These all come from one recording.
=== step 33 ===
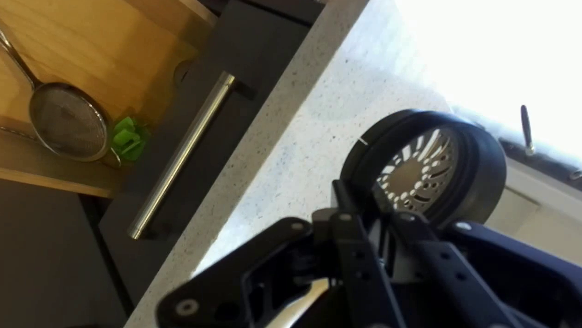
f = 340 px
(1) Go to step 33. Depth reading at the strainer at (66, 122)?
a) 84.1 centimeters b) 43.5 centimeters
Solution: b
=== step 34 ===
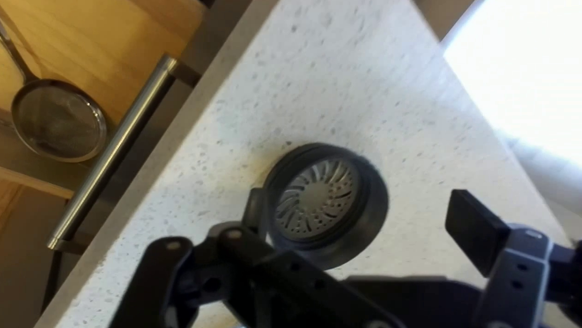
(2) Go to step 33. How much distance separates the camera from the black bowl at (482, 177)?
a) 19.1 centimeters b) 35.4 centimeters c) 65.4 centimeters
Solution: a
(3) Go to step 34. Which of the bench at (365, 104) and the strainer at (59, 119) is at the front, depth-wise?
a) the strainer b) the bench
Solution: b
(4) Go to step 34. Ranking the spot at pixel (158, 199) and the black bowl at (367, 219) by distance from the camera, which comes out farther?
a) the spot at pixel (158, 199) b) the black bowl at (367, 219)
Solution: b
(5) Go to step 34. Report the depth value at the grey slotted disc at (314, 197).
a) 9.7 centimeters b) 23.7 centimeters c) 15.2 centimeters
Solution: b
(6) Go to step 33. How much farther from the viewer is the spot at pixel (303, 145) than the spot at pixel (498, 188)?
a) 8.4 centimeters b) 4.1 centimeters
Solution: a
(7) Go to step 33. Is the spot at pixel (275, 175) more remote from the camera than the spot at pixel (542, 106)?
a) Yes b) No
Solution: b
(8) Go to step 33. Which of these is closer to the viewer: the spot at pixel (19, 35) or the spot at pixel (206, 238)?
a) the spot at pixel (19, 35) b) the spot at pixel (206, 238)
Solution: b
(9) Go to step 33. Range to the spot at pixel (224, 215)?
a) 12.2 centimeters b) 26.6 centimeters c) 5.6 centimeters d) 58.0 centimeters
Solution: b
